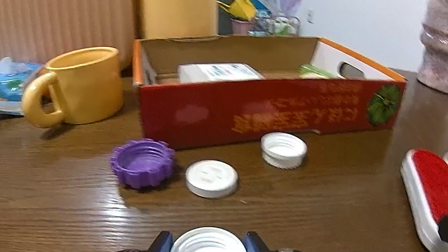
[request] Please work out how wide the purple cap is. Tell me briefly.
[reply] Approximately 54 mm.
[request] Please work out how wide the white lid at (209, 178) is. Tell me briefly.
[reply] Approximately 43 mm.
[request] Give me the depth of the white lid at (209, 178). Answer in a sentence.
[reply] It's about 245 mm away.
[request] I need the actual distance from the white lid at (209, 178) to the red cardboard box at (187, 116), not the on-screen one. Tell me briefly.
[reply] Somewhere around 67 mm.
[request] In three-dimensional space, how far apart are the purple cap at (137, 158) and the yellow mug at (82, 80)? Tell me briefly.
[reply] Looks like 132 mm.
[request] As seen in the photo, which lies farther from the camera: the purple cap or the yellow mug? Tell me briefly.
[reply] Probably the yellow mug.
